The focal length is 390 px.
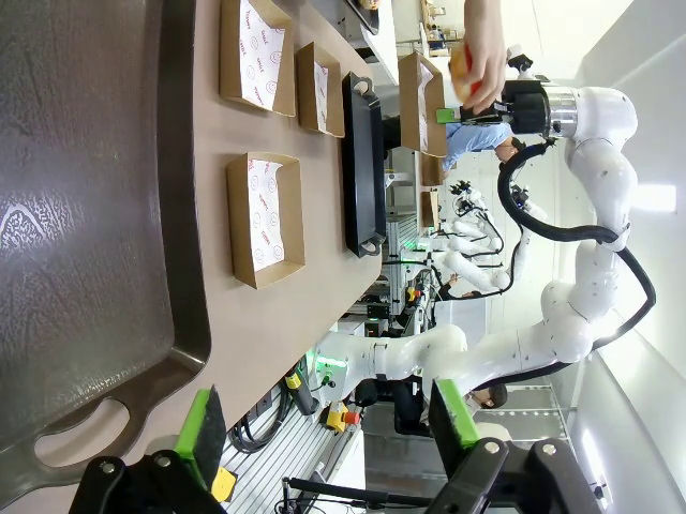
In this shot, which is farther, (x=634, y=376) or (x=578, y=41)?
(x=578, y=41)

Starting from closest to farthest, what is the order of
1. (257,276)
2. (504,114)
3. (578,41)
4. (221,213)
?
1. (221,213)
2. (257,276)
3. (504,114)
4. (578,41)

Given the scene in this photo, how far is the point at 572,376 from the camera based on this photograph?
3688 millimetres

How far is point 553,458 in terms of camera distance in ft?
0.274

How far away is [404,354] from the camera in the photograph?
963 millimetres

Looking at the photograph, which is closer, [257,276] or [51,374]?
[51,374]

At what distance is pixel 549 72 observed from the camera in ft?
11.465

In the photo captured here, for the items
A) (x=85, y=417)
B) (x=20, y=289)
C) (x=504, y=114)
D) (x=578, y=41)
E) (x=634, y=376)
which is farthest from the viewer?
(x=578, y=41)

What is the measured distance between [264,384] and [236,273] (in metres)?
0.157

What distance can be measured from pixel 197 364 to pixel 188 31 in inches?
11.28

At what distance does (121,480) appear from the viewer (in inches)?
2.94

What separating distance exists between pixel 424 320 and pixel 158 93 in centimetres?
262.6

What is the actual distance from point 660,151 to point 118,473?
3213 mm

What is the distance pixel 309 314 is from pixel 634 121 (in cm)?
63.3

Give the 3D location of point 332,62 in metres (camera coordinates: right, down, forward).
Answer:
(-0.017, -0.362, 0.641)

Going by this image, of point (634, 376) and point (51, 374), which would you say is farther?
point (634, 376)

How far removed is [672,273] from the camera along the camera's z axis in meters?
1.985

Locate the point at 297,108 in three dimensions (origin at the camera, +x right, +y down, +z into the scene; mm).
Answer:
(-67, -231, 550)

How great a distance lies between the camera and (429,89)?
551 mm

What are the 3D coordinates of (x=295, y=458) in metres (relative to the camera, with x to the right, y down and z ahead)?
(-0.116, 0.487, 0.870)

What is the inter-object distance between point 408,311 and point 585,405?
2417 mm

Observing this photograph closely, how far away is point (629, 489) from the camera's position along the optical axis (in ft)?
6.678

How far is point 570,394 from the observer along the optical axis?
3635mm
